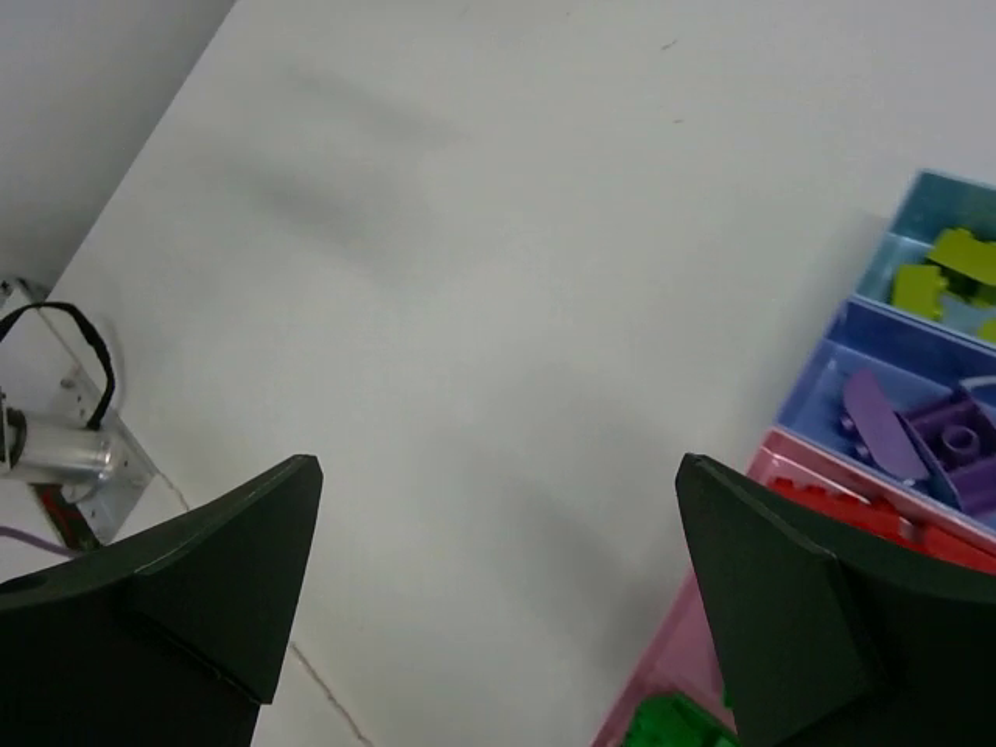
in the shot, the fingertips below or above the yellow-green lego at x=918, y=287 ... Below
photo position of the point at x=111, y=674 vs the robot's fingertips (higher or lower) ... Lower
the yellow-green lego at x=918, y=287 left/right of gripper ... Right
